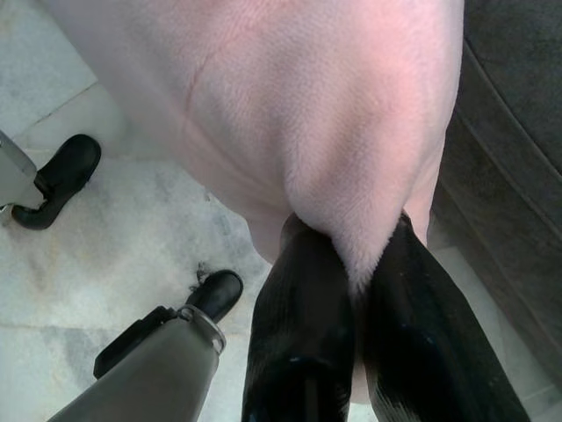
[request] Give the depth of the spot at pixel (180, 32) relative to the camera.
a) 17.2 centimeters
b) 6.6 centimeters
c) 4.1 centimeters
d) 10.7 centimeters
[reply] b) 6.6 centimeters
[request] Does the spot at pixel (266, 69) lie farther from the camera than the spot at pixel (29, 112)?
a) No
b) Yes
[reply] a) No
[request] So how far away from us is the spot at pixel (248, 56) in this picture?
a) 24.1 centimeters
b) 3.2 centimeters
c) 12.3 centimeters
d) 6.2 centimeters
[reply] d) 6.2 centimeters
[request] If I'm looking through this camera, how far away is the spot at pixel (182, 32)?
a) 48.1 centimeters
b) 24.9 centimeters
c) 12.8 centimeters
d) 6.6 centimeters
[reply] d) 6.6 centimeters
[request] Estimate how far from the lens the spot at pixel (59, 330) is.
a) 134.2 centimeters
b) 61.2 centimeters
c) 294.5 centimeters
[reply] b) 61.2 centimeters
